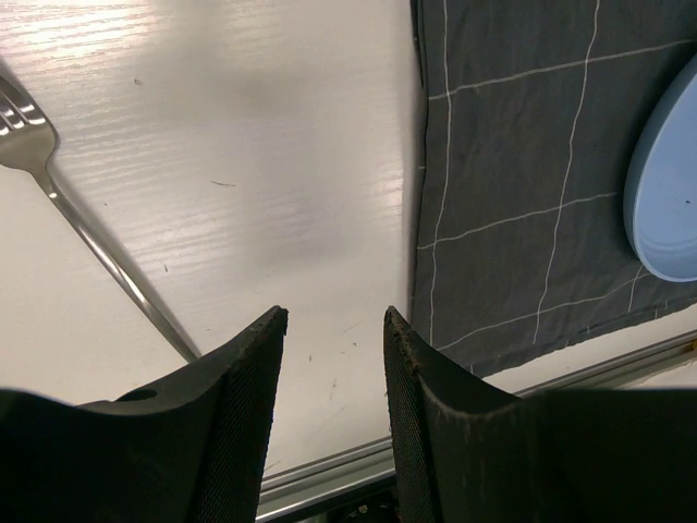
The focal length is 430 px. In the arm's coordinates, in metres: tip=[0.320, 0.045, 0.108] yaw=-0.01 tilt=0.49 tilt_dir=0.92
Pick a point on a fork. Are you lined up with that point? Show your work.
Fork: at (27, 135)
Spot straight below the gripper: (283, 214)
Error right in the picture ≈ -0.104 m
Error up in the picture ≈ 0.049 m
Picture right, in the arm's axes = (cos(yaw), sin(yaw)) = (cos(-0.01), sin(-0.01)) = (1.000, -0.010)
Picture up, in the arm's axes = (-sin(yaw), cos(yaw)) = (0.010, 1.000)
Move = error right × picture right + error up × picture up = -0.104 × (1.000, -0.010) + 0.049 × (0.010, 1.000) = (-0.104, 0.050) m
New position = tip + move = (0.320, 0.045) + (-0.104, 0.050) = (0.216, 0.095) m
Distance to move = √((-0.104)² + 0.050²) = 0.115 m
Lined up (within 0.02 m)? 0.115 ≥ 0.02, so no
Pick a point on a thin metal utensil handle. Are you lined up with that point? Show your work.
Thin metal utensil handle: at (134, 288)
Spot straight below the gripper: (283, 214)
Error right in the picture ≈ -0.082 m
Error up in the picture ≈ -0.033 m
Picture right, in the arm's axes = (cos(yaw), sin(yaw)) = (cos(-0.01), sin(-0.01)) = (1.000, -0.010)
Picture up, in the arm's axes = (-sin(yaw), cos(yaw)) = (0.010, 1.000)
Move = error right × picture right + error up × picture up = -0.082 × (1.000, -0.010) + (-0.033) × (0.010, 1.000) = (-0.082, -0.032) m
New position = tip + move = (0.320, 0.045) + (-0.082, -0.032) = (0.238, 0.013) m
Distance to move = √((-0.082)² + (-0.032)²) = 0.088 m
Lined up (within 0.02 m)? 0.088 ≥ 0.02, so no
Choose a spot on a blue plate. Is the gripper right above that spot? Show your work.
Blue plate: at (661, 180)
Spot straight below the gripper: (283, 214)
Error right in the picture ≈ 0.267 m
Error up in the picture ≈ -0.002 m
Picture right, in the arm's axes = (cos(yaw), sin(yaw)) = (cos(-0.01), sin(-0.01)) = (1.000, -0.010)
Picture up, in the arm's axes = (-sin(yaw), cos(yaw)) = (0.010, 1.000)
Move = error right × picture right + error up × picture up = 0.267 × (1.000, -0.010) + (-0.002) × (0.010, 1.000) = (0.267, -0.005) m
New position = tip + move = (0.320, 0.045) + (0.267, -0.005) = (0.587, 0.040) m
Distance to move = √(0.267² + (-0.005)²) = 0.267 m
Lined up (within 0.02 m)? 0.267 ≥ 0.02, so no
